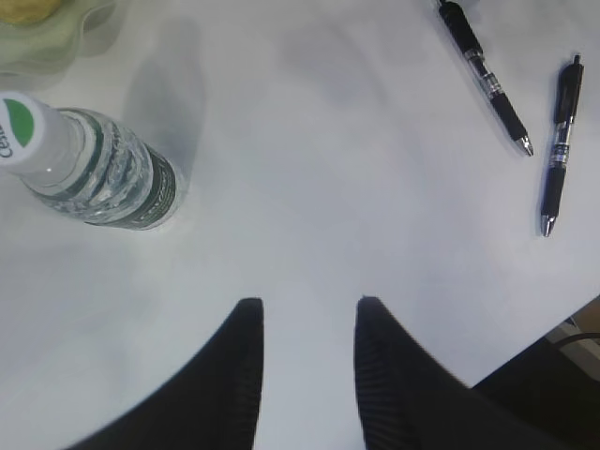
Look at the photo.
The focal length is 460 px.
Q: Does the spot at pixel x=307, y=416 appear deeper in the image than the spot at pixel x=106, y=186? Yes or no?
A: yes
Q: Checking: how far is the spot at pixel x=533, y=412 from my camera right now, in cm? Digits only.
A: 54.4
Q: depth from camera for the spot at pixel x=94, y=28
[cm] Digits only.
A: 37.8
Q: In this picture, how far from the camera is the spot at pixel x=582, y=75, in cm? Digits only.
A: 36.8
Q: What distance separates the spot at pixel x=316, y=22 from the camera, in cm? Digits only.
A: 38.0
